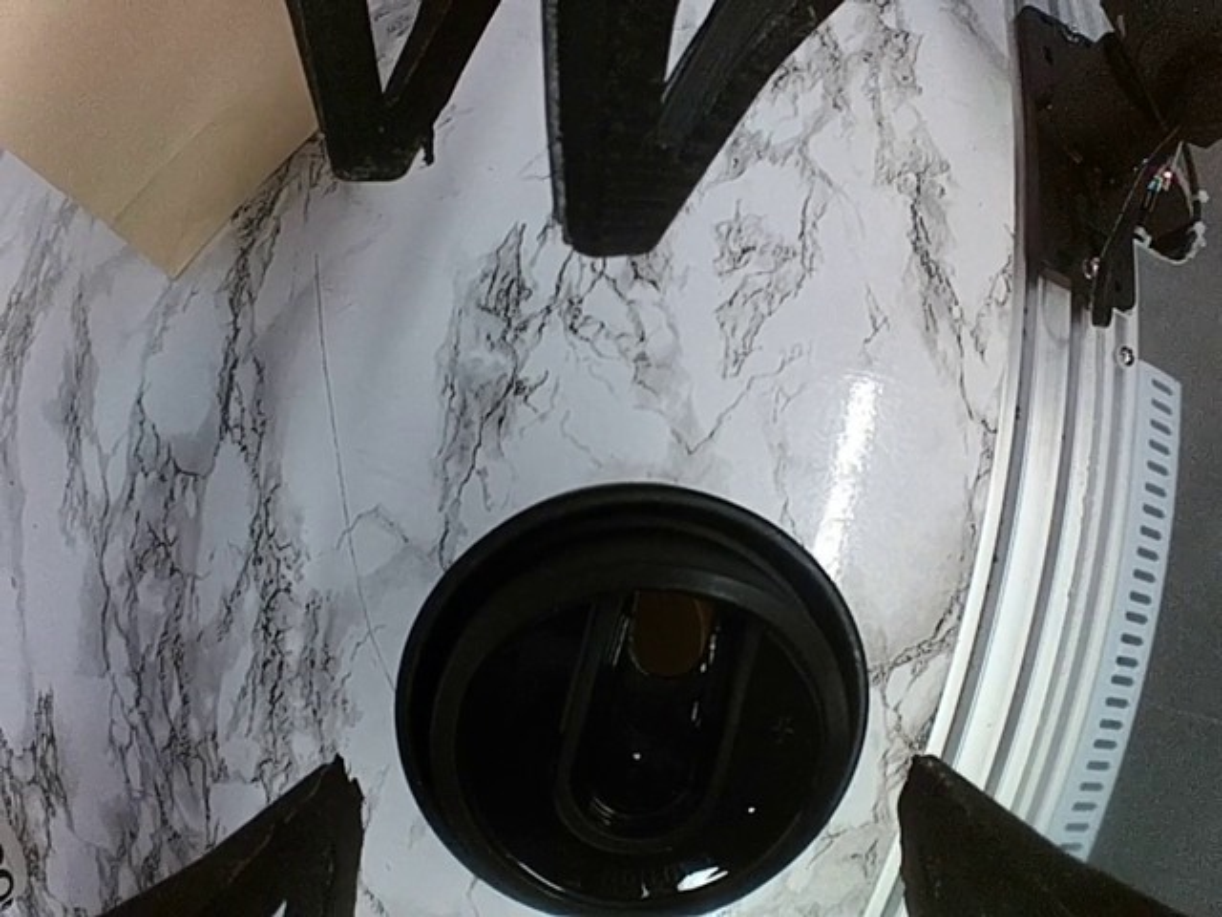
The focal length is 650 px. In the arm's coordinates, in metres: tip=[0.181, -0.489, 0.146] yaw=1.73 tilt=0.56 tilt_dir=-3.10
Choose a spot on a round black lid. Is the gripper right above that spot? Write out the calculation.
Round black lid: at (631, 717)
Going straight down, the gripper lands at: (627, 795)
Error right in the image ≈ 0.001 m
Error up in the image ≈ 0.014 m
Image right, in the arm's axes = (cos(yaw), sin(yaw)) = (cos(1.73), sin(1.73)) = (-0.159, 0.987)
Image up, in the arm's axes = (-sin(yaw), cos(yaw)) = (-0.987, -0.159)
Move = error right · image right + error up · image up = 0.001 · (-0.159, 0.987) + 0.014 · (-0.987, -0.159) = (-0.014, -0.001) m
New position = tip + move = (0.181, -0.489) + (-0.014, -0.001) = (0.167, -0.490) m
Length of the move = √((-0.014)² + (-0.001)²) = 0.014 m
Lined up (within 0.02 m)? 0.014 < 0.02, so yes
